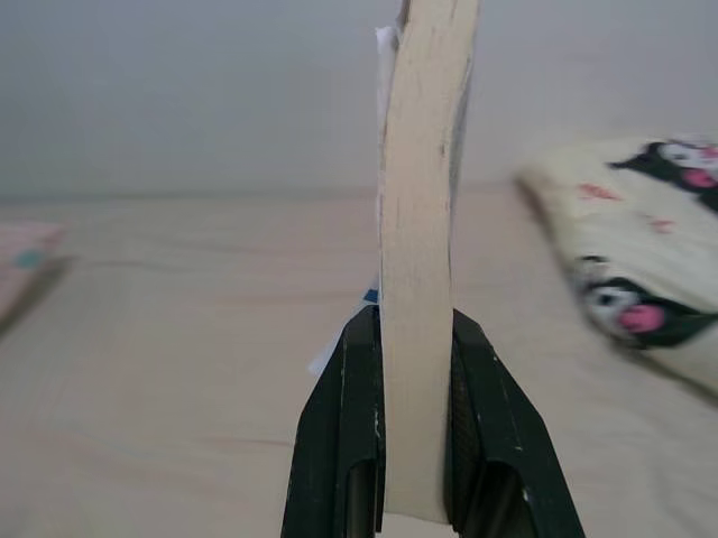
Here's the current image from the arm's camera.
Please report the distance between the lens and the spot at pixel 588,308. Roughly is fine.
~60 centimetres
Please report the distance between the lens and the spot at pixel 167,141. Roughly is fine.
~86 centimetres
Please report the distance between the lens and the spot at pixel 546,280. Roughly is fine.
~66 centimetres
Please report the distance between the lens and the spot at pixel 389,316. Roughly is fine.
~8 centimetres
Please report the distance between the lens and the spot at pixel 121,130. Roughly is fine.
~85 centimetres
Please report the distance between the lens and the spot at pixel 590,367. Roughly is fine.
~52 centimetres
